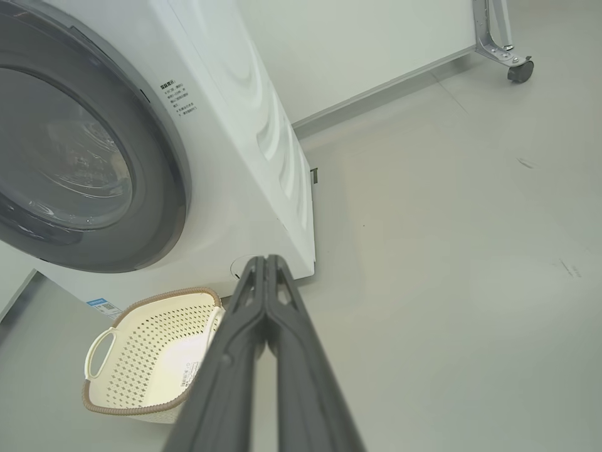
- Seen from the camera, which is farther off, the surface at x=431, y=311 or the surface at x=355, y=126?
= surface at x=355, y=126
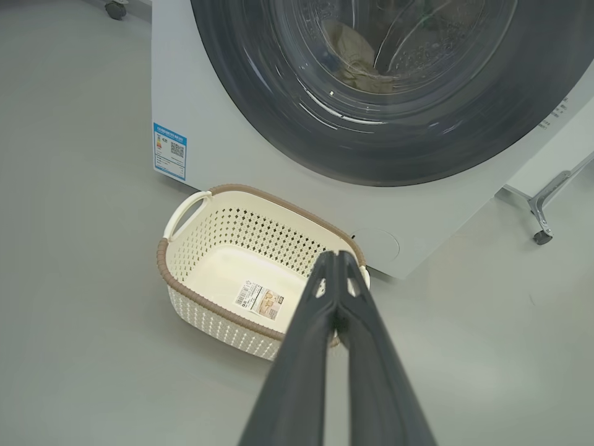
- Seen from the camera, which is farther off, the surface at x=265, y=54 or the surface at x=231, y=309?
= surface at x=231, y=309
